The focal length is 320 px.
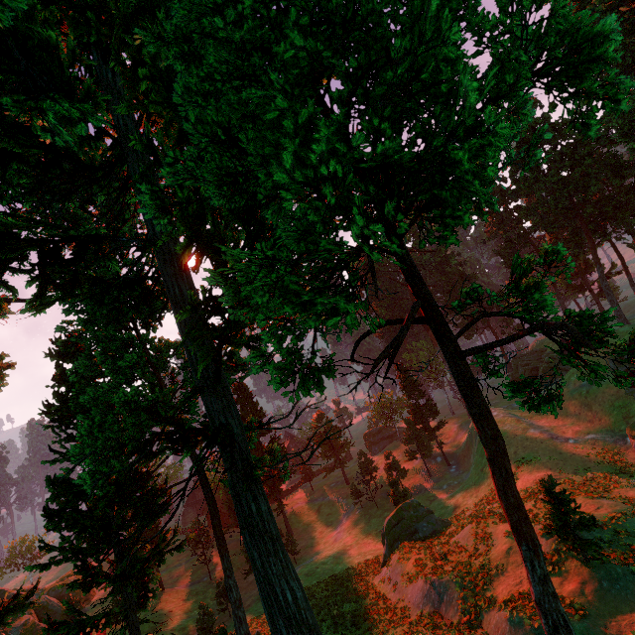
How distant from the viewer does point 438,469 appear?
47.2 m

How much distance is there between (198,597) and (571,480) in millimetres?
41307

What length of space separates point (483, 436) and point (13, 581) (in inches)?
4767

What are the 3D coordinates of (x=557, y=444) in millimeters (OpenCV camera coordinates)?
(23442, 12376, 31062)

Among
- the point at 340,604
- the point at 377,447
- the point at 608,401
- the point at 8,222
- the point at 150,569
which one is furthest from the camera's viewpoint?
the point at 377,447

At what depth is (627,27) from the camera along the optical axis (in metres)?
26.0

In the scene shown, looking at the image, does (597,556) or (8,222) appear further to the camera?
(597,556)

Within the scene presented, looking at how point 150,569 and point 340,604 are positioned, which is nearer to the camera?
point 150,569

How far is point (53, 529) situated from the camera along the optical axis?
1886 cm

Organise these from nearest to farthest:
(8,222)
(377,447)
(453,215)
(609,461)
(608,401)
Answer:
(453,215)
(8,222)
(609,461)
(608,401)
(377,447)

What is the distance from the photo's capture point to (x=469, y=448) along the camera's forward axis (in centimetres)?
4497

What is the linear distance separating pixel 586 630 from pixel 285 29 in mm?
20359

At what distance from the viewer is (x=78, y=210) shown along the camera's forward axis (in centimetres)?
2620

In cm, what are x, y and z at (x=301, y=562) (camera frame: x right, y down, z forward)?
(-206, 3079, 3997)

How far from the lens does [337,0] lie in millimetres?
5199

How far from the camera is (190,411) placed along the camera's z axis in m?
15.4

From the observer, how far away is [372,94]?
17.2 feet

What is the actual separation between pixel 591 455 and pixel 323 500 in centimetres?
4075

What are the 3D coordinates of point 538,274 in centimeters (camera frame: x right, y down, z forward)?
(570, -111, 820)

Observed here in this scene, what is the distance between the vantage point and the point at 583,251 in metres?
43.7

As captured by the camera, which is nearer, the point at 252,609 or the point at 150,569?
the point at 150,569

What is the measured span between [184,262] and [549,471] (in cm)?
3454

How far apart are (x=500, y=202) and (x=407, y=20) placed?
57374mm
